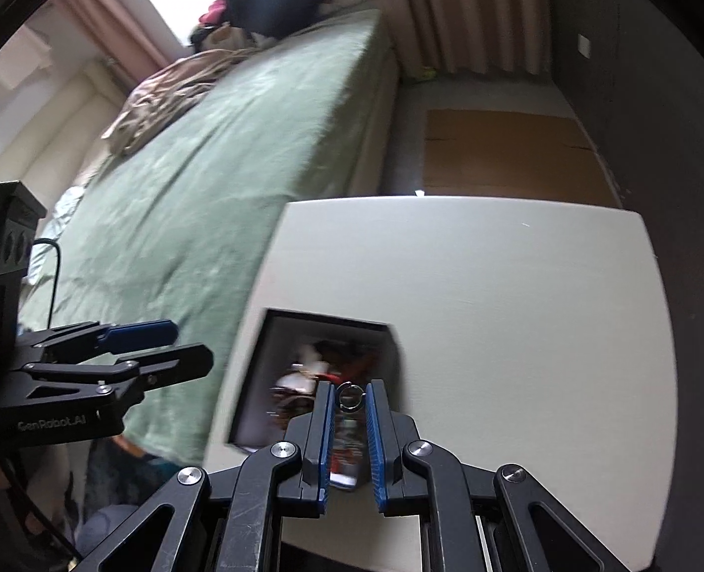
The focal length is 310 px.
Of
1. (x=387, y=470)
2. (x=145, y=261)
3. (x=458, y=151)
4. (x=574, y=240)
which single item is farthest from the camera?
(x=458, y=151)

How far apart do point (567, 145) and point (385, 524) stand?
1.266 meters

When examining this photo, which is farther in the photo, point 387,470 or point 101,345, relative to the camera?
point 101,345

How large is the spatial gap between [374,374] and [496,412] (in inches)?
3.94

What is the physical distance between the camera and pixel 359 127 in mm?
675

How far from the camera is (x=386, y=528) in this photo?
176 millimetres

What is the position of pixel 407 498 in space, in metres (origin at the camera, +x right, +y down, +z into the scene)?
(0.013, 0.049, 0.058)

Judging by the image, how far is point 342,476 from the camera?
17.6 centimetres

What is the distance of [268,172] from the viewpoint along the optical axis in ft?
1.446

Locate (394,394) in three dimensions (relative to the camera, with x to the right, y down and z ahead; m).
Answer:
(0.034, 0.086, 0.232)

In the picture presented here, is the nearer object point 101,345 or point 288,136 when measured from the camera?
point 101,345

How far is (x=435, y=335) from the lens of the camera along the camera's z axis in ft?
0.805

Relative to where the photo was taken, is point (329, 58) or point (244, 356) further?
point (329, 58)

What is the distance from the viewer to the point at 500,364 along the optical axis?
0.216 meters

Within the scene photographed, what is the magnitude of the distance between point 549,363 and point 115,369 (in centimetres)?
28.2

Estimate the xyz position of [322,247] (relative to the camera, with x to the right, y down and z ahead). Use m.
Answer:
(-0.031, -0.041, 0.326)

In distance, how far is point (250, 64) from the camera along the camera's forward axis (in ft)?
3.202

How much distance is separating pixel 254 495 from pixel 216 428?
0.821 feet

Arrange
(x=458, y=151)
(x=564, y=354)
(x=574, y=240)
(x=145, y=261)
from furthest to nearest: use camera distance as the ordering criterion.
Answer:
(x=458, y=151)
(x=145, y=261)
(x=574, y=240)
(x=564, y=354)

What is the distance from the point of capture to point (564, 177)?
2.597ft

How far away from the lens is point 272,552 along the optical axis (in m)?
0.040

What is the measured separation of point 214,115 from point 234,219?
0.560m

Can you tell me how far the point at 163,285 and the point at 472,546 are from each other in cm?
46.7
